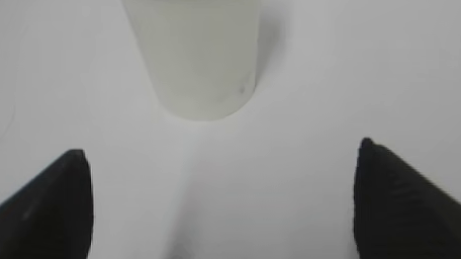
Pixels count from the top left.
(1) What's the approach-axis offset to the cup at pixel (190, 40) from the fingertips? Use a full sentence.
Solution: Measured along the approach axis, the fingertips are short of the cup at pixel (190, 40) by 92 millimetres.
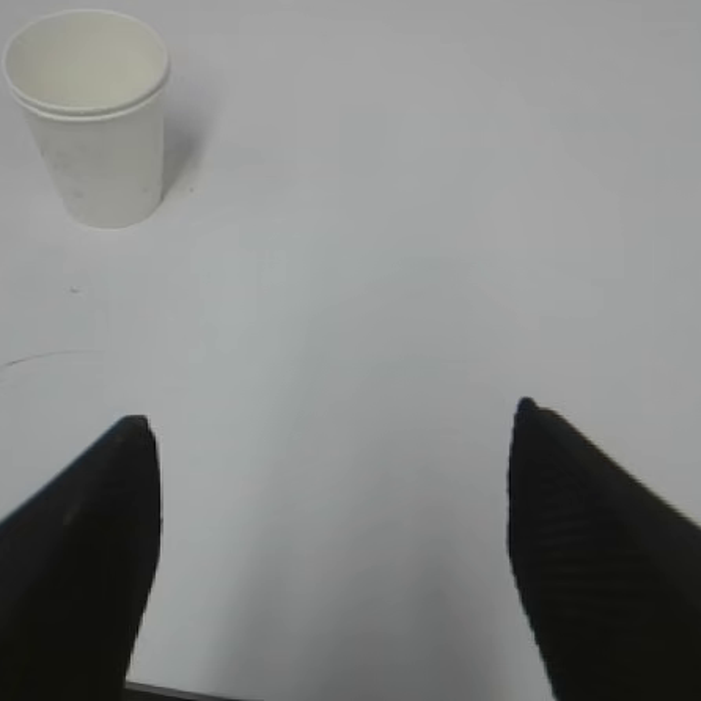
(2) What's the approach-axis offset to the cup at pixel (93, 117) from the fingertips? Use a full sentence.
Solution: Measured along the approach axis, the fingertips are short of the cup at pixel (93, 117) by 244 millimetres.
